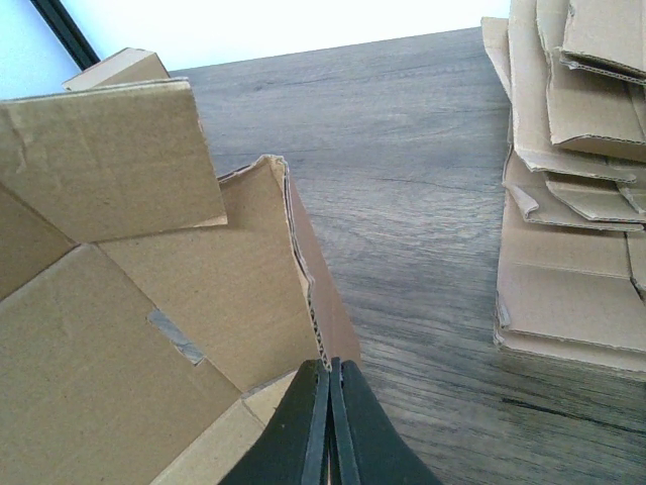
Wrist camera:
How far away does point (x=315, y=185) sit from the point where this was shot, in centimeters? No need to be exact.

Estimated at 31 centimeters.

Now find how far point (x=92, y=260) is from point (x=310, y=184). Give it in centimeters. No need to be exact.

Close to 23 centimeters.

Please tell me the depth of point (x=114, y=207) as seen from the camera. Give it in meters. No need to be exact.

0.09 meters.

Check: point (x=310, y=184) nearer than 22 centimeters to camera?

No

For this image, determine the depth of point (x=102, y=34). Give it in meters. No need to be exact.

I'd say 0.68 meters.

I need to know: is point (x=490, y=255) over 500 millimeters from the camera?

No

